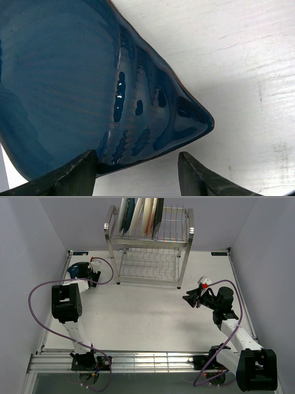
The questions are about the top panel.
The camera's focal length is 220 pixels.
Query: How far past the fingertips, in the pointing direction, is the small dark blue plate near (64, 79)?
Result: Close to 0.059 m.
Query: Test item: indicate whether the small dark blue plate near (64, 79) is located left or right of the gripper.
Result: Left for the small dark blue plate near (64, 79).
